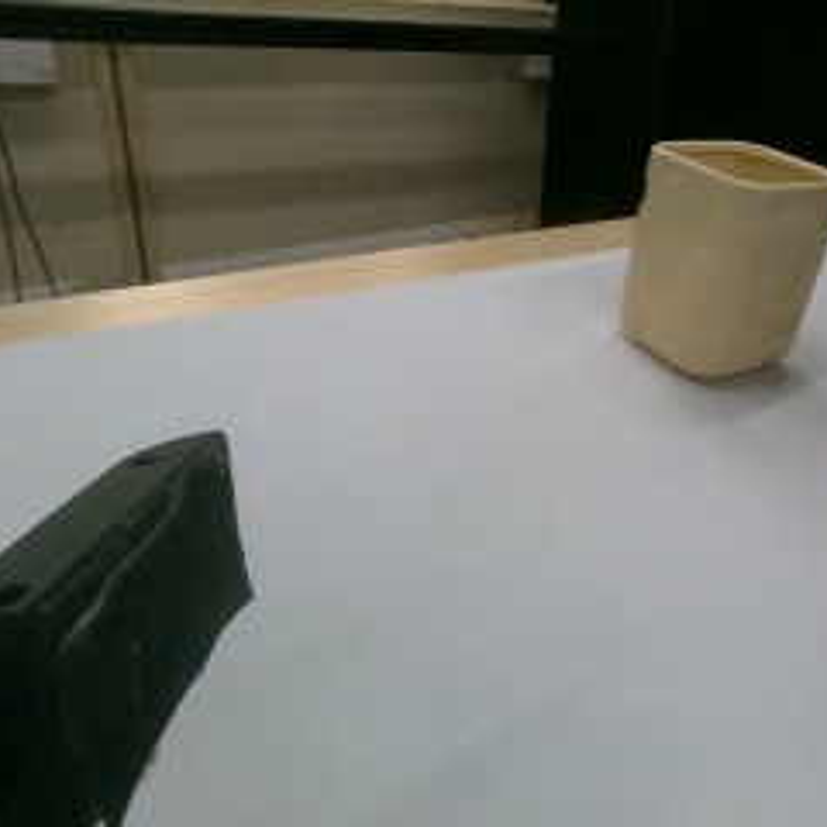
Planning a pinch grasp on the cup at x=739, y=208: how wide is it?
9.5 cm

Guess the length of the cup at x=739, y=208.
13.4 cm

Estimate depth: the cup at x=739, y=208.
34.8 cm

